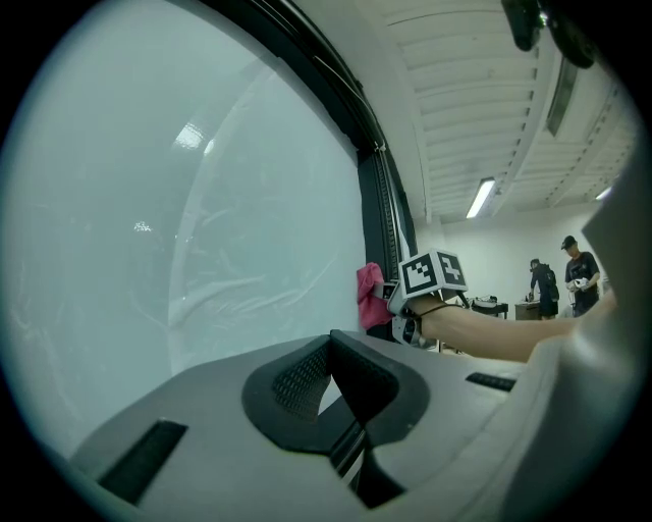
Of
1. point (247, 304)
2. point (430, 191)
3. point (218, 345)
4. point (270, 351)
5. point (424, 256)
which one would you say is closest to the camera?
point (270, 351)

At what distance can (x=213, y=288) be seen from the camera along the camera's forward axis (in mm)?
114

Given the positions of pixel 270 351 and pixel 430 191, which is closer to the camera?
pixel 270 351

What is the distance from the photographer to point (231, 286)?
128 millimetres

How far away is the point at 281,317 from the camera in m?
0.17

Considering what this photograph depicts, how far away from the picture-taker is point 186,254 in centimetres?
9.8

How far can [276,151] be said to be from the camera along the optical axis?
0.630ft

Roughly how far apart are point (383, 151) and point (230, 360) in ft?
2.40

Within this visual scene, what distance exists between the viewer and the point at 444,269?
0.18 meters

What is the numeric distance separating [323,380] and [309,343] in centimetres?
3.3

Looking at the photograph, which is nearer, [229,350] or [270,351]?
[270,351]

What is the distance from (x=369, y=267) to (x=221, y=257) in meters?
0.31

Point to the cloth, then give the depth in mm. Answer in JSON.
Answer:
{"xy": [369, 296], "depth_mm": 346}

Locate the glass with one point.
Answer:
[173, 224]

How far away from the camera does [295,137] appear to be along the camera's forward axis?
0.23 meters

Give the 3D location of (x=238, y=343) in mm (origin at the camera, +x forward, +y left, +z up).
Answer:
(123, 84, -80)

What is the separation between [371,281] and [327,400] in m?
0.26

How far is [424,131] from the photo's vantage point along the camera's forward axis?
1245mm

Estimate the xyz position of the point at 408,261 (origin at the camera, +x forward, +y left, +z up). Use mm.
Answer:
(235, -132, -4)
